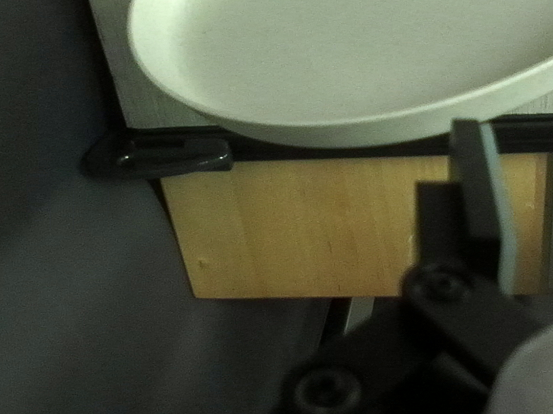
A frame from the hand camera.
Do you think pixel (344, 142) or pixel (389, 313) is closer to the camera?
=> Pixel (389, 313) is nearer.
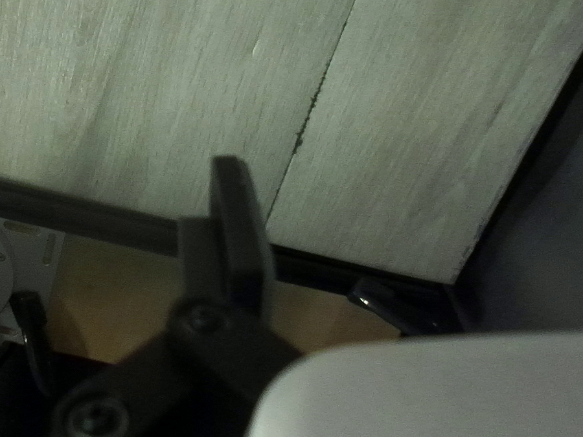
Do you think pixel (96, 335) or pixel (425, 386) is closer to the camera?
=> Pixel (425, 386) is nearer.
